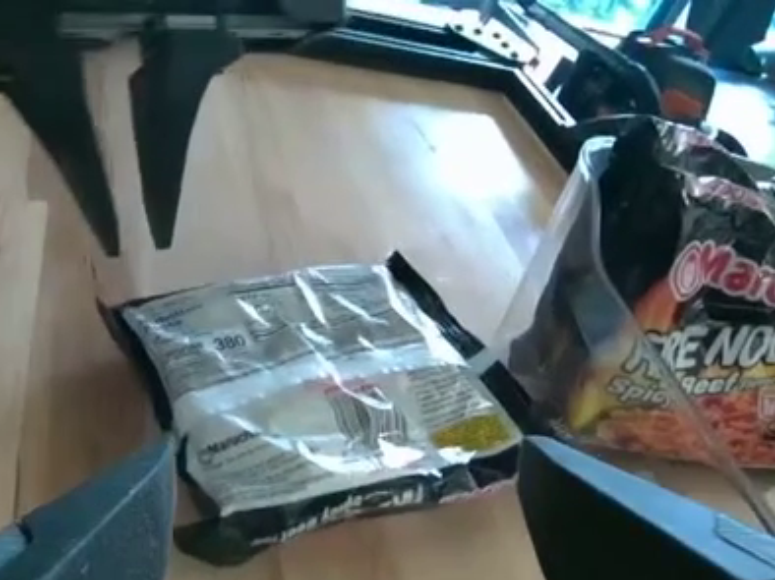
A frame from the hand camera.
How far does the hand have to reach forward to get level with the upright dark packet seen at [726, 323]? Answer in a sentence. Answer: Along the gripper's pointing direction, the upright dark packet seen at [726, 323] lies ahead of the fingertips by 14.4 cm.
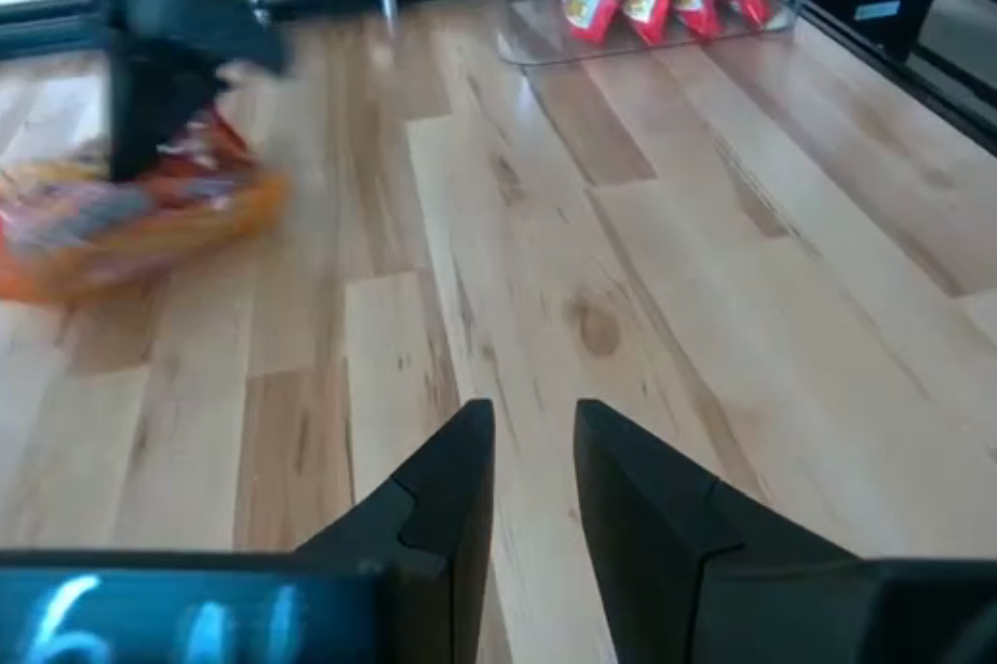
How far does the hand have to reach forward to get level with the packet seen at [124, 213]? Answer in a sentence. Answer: Along the gripper's pointing direction, the packet seen at [124, 213] lies ahead of the fingertips by 21.6 cm.
